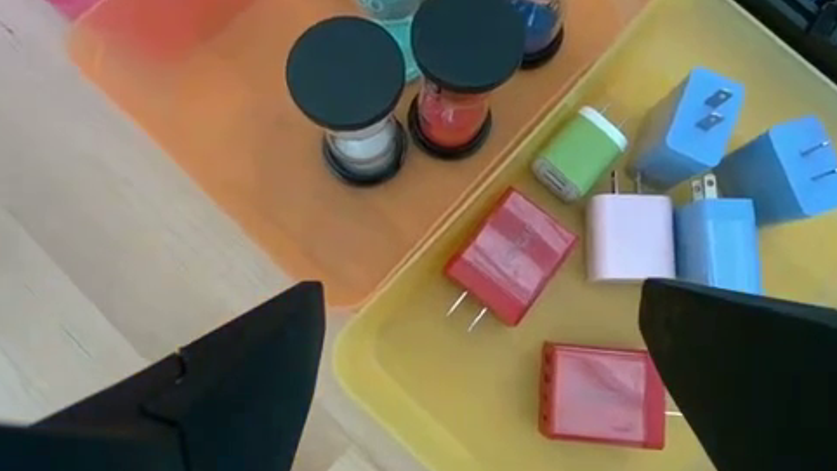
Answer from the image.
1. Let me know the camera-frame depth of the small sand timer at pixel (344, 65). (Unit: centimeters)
22.0 centimeters
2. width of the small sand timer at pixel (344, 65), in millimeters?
40 millimeters
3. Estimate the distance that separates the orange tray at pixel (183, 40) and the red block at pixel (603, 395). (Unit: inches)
11.4 inches
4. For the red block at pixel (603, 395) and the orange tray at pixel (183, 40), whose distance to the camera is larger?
The orange tray
